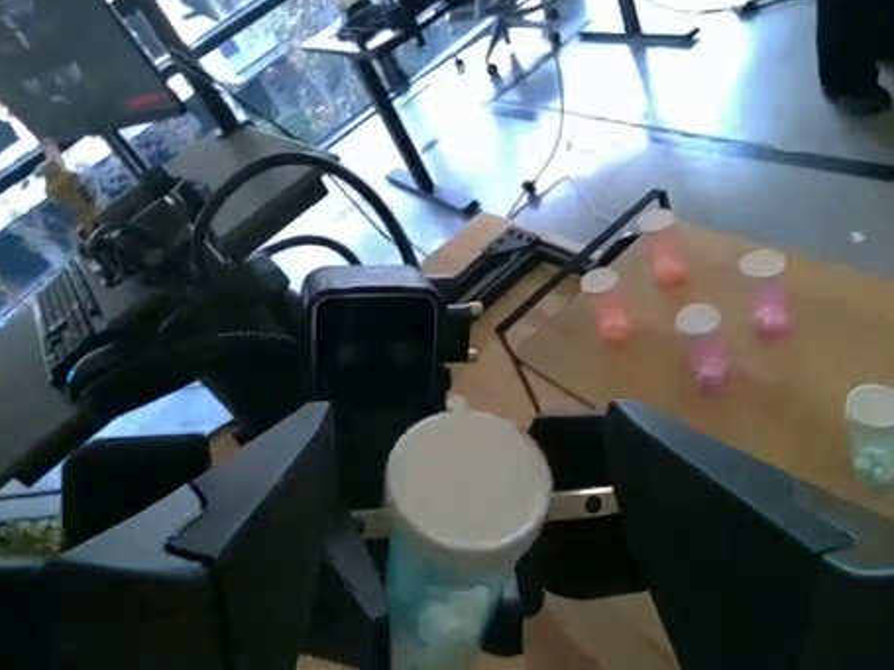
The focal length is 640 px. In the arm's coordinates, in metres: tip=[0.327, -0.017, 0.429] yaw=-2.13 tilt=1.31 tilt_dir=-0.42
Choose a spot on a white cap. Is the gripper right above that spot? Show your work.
White cap: at (466, 478)
Spot straight below the gripper: (481, 425)
Offset right in the image ~ -0.002 m
Offset up in the image ~ -0.013 m
Image right, in the arm's axes = (cos(yaw), sin(yaw)) = (cos(-2.13), sin(-2.13)) = (-0.531, -0.848)
Image up, in the arm's axes = (-sin(yaw), cos(yaw)) = (0.848, -0.531)
Move = offset right * image right + offset up * image up = -0.002 * (-0.531, -0.848) + (-0.013) * (0.848, -0.531) = (-0.010, 0.009) m
Goal = tip + move = (0.327, -0.017) + (-0.010, 0.009) = (0.317, -0.008) m
Distance to move = sqrt((-0.010)**2 + 0.009**2) = 0.013 m
Lined up (within 0.02 m)? 0.013 < 0.02, so yes
